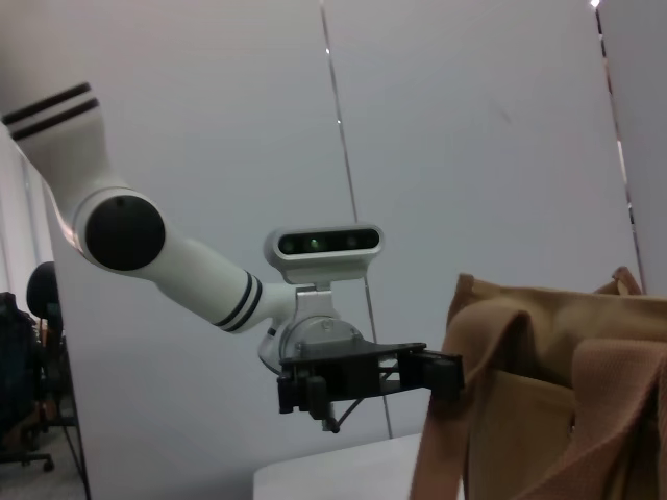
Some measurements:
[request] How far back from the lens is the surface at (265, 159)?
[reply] The z-distance from the camera to the surface at (265, 159) is 86.9 cm.
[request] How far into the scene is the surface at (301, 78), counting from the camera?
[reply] The surface at (301, 78) is at a depth of 87.5 cm.
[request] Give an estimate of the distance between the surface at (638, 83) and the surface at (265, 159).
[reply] Taking depth into account, the surface at (638, 83) and the surface at (265, 159) are 51.7 cm apart.
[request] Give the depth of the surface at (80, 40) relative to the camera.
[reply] Looking through the camera, the surface at (80, 40) is about 84.2 cm away.
